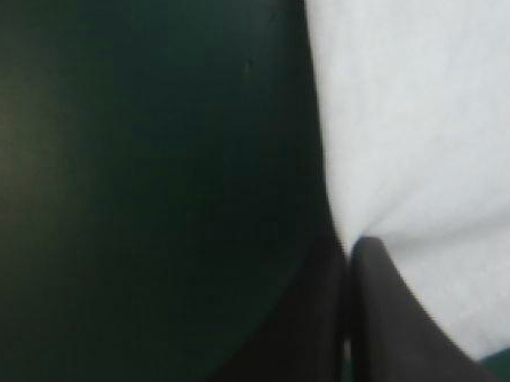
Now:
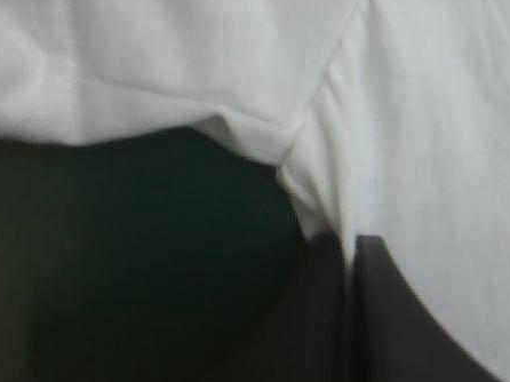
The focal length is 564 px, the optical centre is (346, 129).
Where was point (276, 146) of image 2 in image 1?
out of view
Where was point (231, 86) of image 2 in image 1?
out of view
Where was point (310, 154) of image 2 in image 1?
out of view
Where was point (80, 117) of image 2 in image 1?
out of view
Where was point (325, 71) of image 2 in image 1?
out of view
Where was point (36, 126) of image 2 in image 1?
out of view
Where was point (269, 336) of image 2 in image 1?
on the gripper
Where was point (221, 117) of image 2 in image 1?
out of view
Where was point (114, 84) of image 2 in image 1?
out of view
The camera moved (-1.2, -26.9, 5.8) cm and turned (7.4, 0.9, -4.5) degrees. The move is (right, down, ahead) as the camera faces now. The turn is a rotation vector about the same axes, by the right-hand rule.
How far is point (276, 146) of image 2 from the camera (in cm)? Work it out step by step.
Same point in image 1: out of view, so can't triangulate
Depth ≈ 11.8 cm
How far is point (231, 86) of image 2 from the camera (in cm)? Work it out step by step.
Same point in image 1: out of view, so can't triangulate
Depth ≈ 11.6 cm
